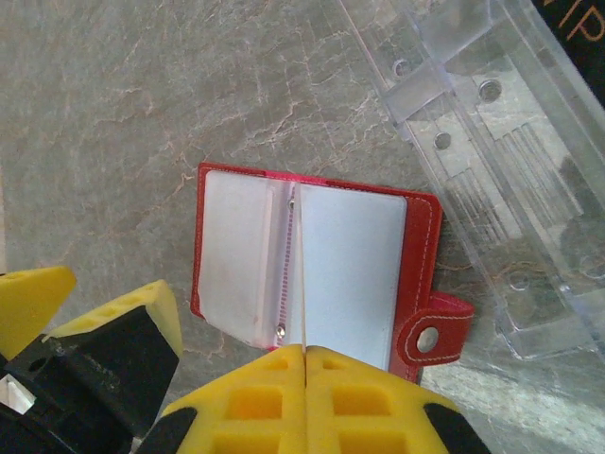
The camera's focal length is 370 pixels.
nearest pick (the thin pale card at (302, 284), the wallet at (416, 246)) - the wallet
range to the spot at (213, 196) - 21.6 cm
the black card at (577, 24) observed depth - 12.2 cm
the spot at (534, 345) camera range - 13.7 cm
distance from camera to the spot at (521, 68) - 13.3 cm
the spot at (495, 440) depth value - 14.8 cm
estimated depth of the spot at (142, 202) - 29.8 cm
